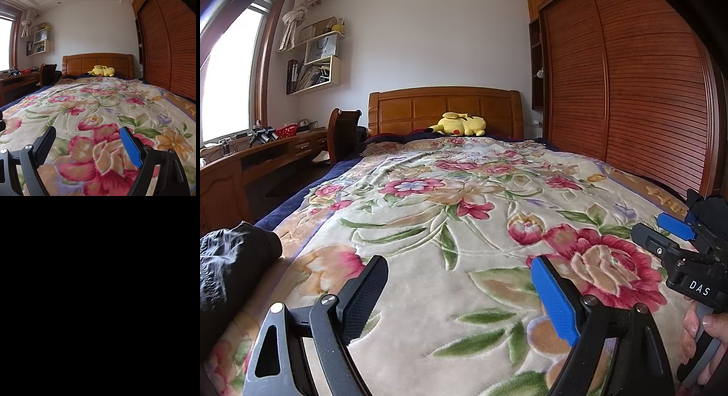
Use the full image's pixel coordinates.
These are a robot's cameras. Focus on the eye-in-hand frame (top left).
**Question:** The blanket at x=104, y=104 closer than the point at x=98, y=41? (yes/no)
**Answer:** yes

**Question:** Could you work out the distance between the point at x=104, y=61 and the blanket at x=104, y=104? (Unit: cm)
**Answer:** approx. 136.6 cm

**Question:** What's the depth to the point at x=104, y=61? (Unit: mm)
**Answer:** approx. 1705 mm

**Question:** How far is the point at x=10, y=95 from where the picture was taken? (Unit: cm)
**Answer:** approx. 96.9 cm

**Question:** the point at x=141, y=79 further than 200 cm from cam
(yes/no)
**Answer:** no

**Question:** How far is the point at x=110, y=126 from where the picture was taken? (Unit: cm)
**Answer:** approx. 34.9 cm

